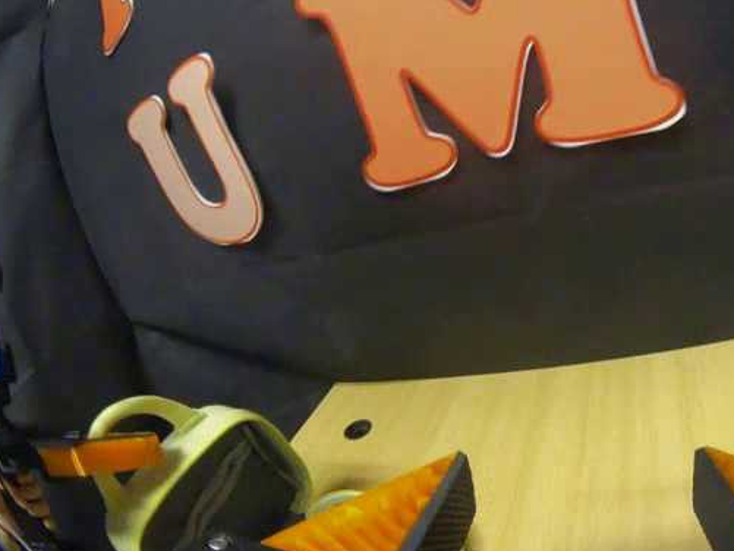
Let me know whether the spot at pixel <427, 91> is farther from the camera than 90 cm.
no

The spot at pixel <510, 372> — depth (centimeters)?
about 69.6 cm

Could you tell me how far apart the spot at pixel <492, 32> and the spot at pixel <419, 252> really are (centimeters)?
about 30.7 cm

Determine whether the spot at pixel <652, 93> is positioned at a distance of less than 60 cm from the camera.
yes

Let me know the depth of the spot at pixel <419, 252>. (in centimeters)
about 58.4 cm

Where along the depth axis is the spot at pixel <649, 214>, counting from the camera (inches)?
about 16.9 in

